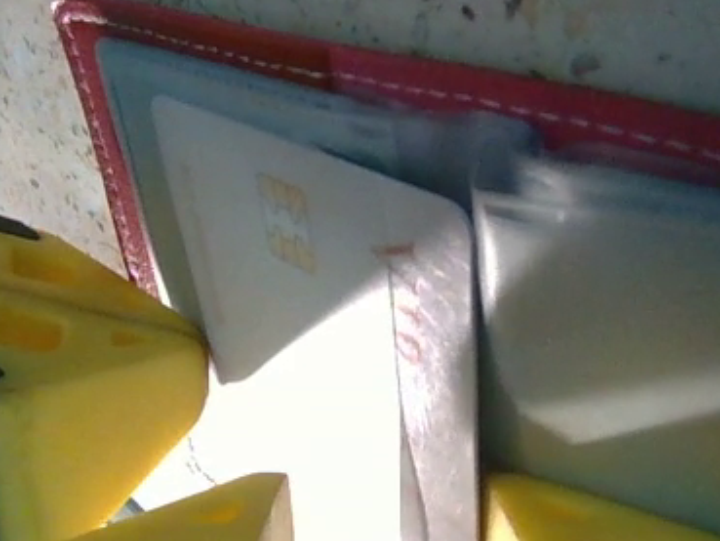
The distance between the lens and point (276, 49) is 8.8 centimetres.
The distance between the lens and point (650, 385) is 6.9 centimetres.
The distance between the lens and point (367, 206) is 8.2 centimetres.
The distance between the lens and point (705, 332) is 6.3 centimetres.
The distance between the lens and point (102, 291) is 12.3 centimetres.
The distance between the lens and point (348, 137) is 8.1 centimetres.
